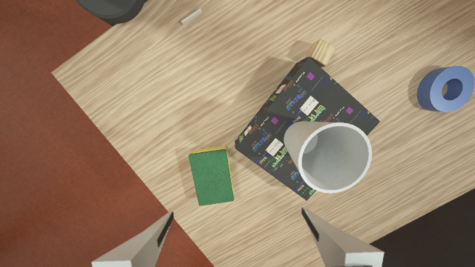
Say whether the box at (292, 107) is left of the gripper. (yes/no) No.
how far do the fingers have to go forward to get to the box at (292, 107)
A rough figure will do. 12 cm.
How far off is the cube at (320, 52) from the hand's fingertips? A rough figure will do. 23 cm.
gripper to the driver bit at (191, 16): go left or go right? Left.
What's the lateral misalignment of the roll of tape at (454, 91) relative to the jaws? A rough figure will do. 34 cm right.
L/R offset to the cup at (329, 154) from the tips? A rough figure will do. 11 cm right.
